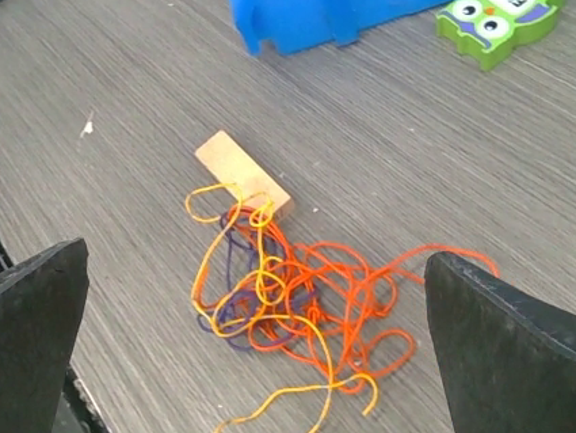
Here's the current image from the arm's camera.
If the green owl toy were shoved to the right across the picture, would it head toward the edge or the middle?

The edge

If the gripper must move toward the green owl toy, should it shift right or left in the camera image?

Right

